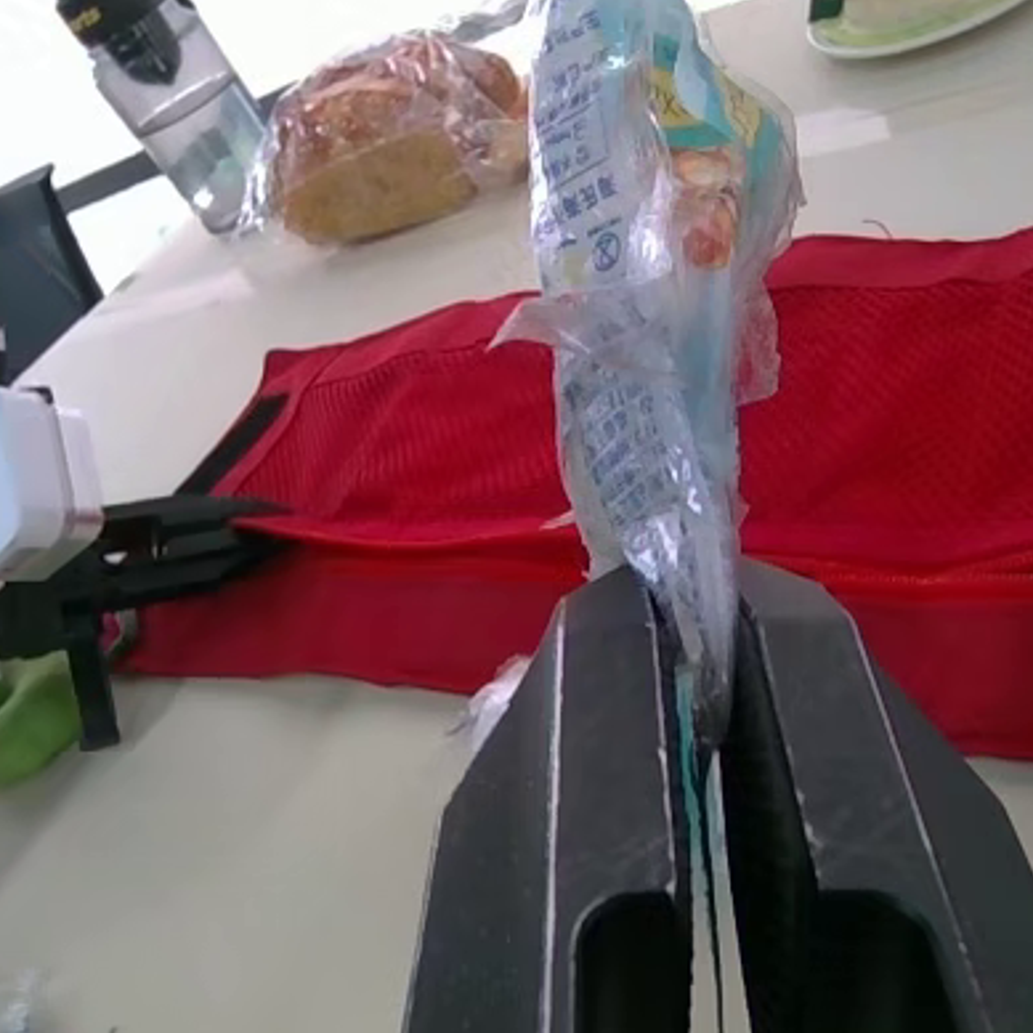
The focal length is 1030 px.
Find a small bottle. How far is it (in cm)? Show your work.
Position in the image: (168, 80)
Edges: (111, 102), (211, 37)
Span in pixels = √((211 - 111)² + (102 - 37)²) = 119 px
Physical span ≈ 8.1 cm
Distance = focal length · physical span / span in pixels = 1030 · 8.1 / 119 = 70.1 cm
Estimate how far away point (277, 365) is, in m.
0.506
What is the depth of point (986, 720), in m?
0.202
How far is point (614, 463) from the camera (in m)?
0.096
